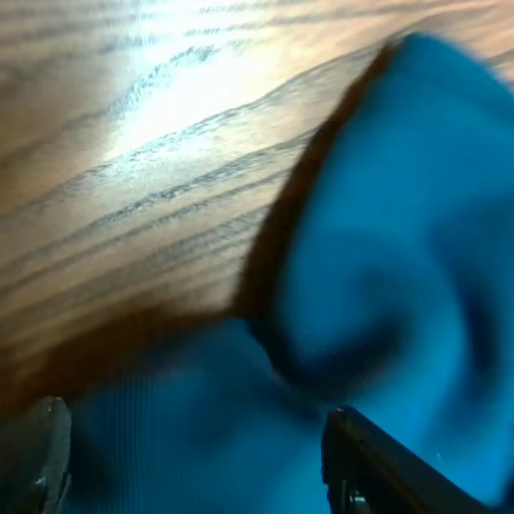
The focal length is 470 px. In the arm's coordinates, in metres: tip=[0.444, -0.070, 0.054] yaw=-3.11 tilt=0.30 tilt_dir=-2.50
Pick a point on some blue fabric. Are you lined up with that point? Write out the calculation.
Blue fabric: pixel (419, 314)
Going straight down, the gripper lands at: (151, 309)
Gap right in the picture ≈ 0.085 m
Gap up in the picture ≈ 0.000 m
Picture right, in the arm's axes = (cos(yaw), sin(yaw)) = (cos(-3.11), sin(-3.11)) = (-1.000, -0.032)
Picture up, in the arm's axes = (-sin(yaw), cos(yaw)) = (0.032, -1.000)
Move = gap right · picture right + gap up · picture up = 0.085 · (-1.000, -0.032) + 0.000 · (0.032, -1.000) = (-0.085, -0.003) m
Target = tip + move = (0.444, -0.070) + (-0.085, -0.003) = (0.359, -0.073) m
Distance to move = √((-0.085)² + (-0.003)²) = 0.085 m
Lined up (within 0.02 m)? 0.085 ≥ 0.02, so no
